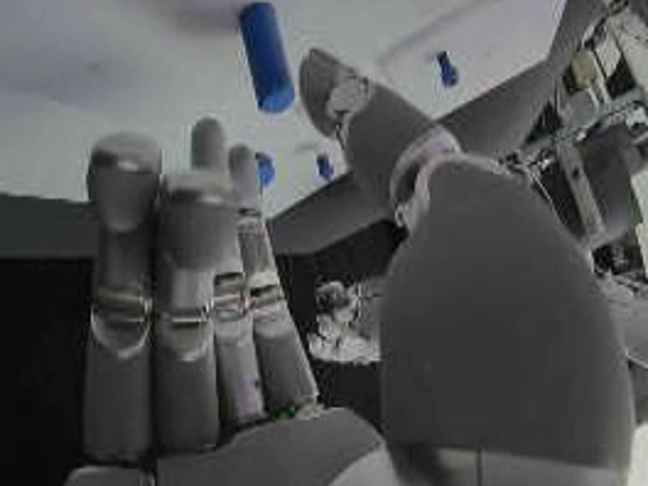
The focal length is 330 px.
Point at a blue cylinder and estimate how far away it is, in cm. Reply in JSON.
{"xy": [258, 20], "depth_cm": 12.4}
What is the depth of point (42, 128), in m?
0.136
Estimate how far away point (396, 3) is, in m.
0.169
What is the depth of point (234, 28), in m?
0.144
